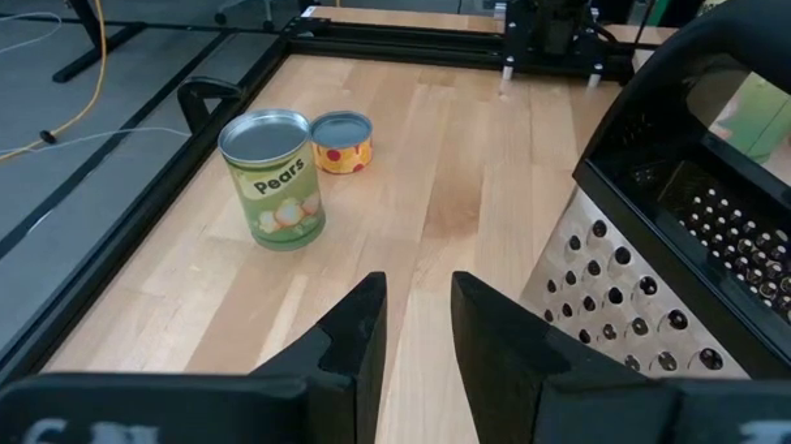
To grasp the short orange can, the jaws have to slide left.
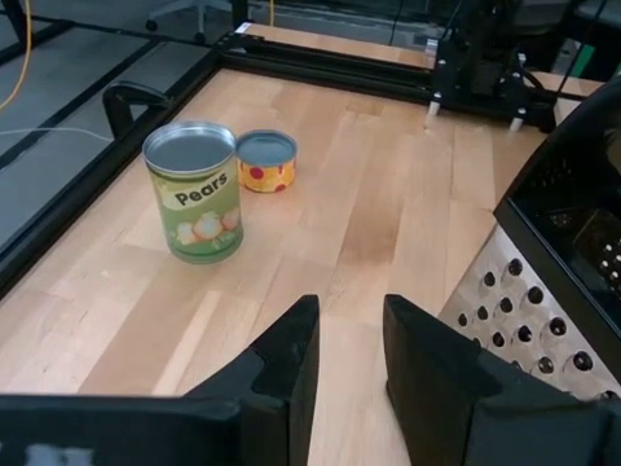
To grasp the can seen at (190,146), the jaws have to slide left.
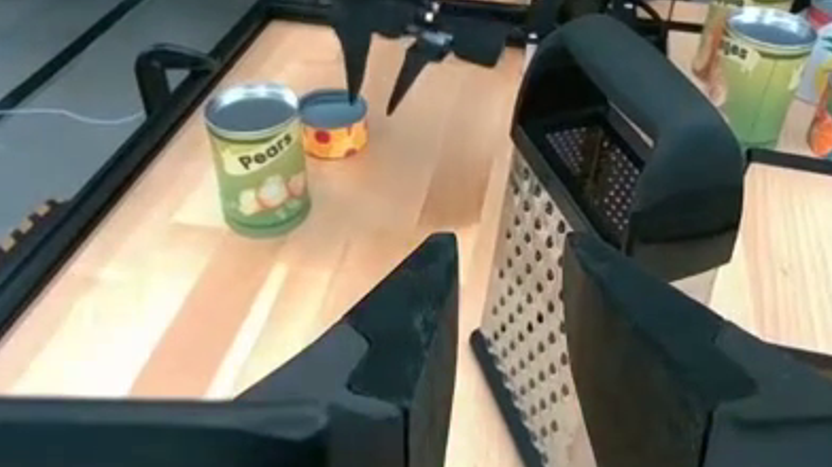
To grasp the can seen at (255,109), the jaws have to slide left.
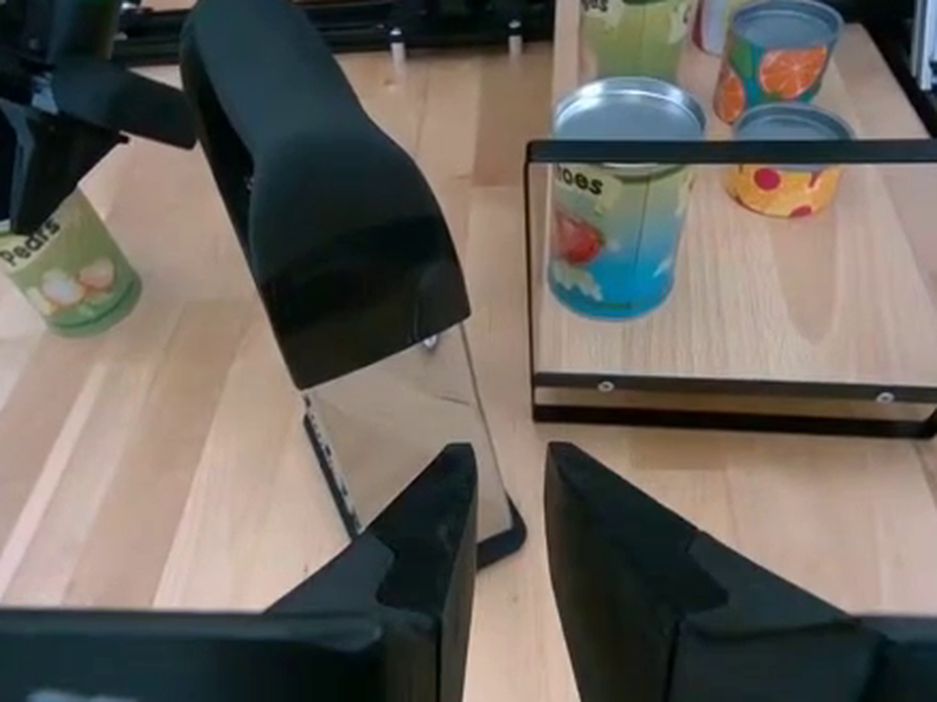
To grasp the stray can seen at (645,35), the jaws have to slide right.
